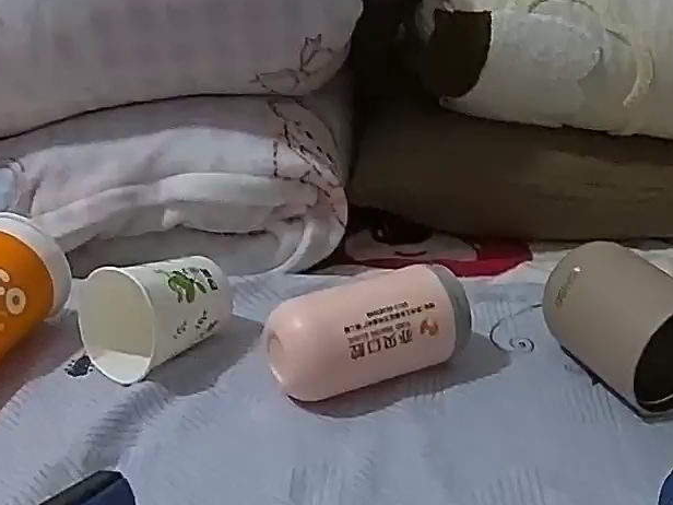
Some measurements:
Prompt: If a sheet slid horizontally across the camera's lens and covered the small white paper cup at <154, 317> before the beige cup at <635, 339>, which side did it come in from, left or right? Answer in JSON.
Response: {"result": "left"}

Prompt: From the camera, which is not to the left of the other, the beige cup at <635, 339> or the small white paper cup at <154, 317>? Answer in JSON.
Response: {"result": "the beige cup"}

